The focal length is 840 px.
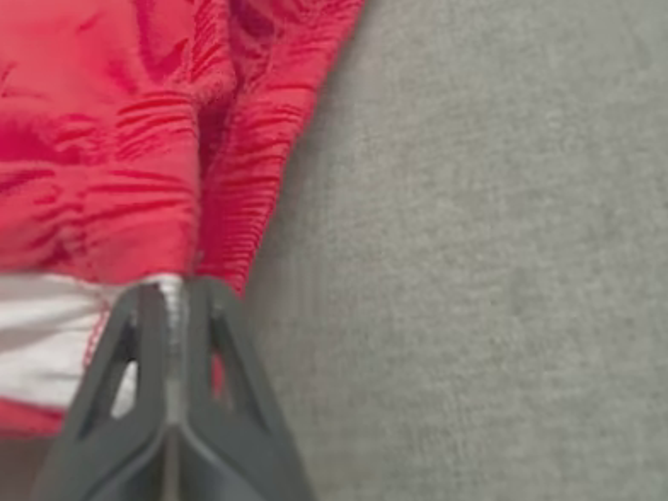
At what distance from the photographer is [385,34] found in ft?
0.705

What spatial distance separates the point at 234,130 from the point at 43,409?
0.072m

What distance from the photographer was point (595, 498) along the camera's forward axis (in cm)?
12.8

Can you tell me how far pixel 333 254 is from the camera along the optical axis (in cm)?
17.2

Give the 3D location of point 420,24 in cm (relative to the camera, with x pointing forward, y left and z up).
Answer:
(21.3, -2.0, 5.5)

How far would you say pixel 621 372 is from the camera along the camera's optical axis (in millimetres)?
138

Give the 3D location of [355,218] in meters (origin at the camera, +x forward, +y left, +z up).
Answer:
(0.176, -0.004, 0.006)

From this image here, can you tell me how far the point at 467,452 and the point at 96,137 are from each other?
0.087m

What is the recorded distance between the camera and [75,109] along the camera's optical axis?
162 millimetres

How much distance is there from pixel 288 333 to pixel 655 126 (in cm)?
7.7

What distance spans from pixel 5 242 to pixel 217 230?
4.1 centimetres

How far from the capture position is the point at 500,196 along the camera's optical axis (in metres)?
0.167

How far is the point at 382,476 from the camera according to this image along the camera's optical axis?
140mm

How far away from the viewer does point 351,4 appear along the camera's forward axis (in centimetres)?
21.1

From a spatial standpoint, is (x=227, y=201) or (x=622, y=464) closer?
(x=622, y=464)

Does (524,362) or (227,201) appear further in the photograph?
(227,201)

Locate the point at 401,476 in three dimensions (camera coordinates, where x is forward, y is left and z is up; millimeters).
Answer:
(139, -10, -36)

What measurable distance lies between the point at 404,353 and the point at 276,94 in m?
0.068

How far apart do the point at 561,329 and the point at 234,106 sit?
0.260 feet

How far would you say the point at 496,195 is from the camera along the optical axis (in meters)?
0.168
